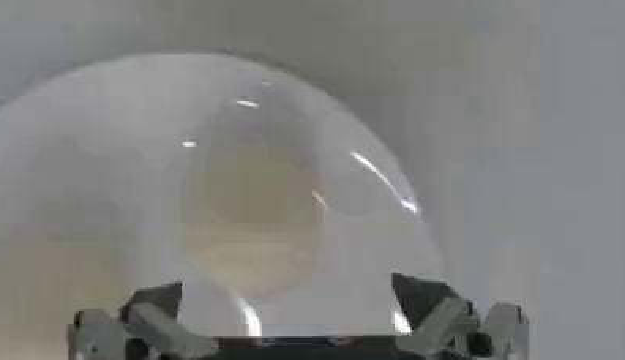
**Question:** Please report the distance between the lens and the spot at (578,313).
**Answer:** Depth: 41.2 cm.

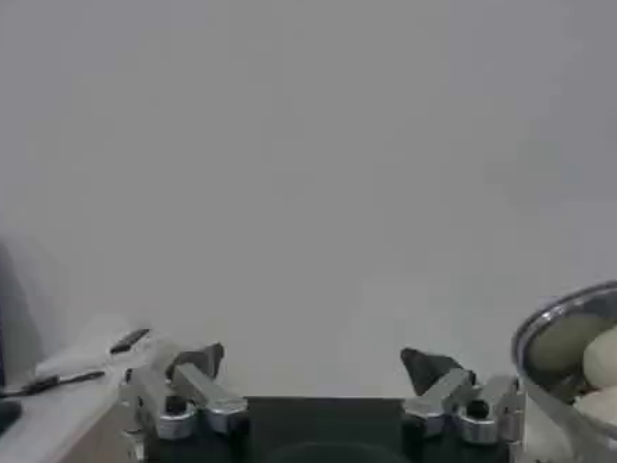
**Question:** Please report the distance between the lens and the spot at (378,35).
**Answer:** Depth: 64.8 cm.

